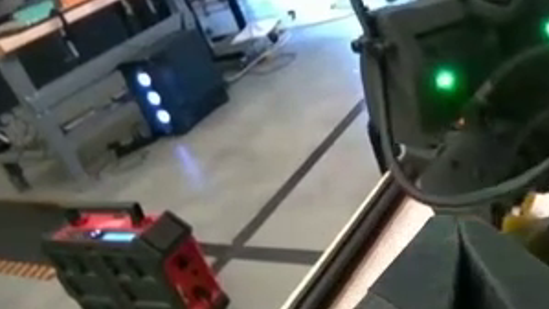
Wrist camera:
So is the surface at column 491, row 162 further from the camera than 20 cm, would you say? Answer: Yes
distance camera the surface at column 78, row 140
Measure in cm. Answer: About 355.0 cm
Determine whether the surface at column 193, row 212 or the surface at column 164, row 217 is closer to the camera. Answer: The surface at column 164, row 217
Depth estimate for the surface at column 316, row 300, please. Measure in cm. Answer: About 49.3 cm
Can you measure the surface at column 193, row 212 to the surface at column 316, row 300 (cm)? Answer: About 225.4 cm
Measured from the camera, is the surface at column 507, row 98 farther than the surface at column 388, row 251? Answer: No
